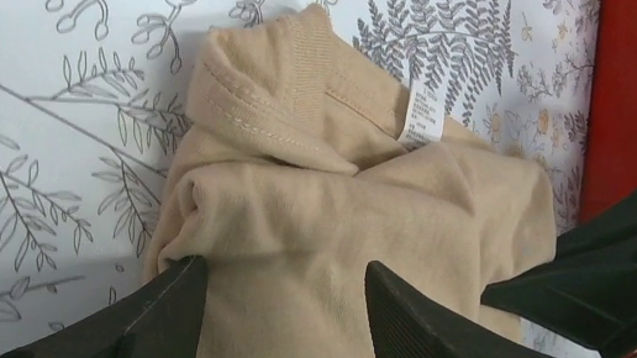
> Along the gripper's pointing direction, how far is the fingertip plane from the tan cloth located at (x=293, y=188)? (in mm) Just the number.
20
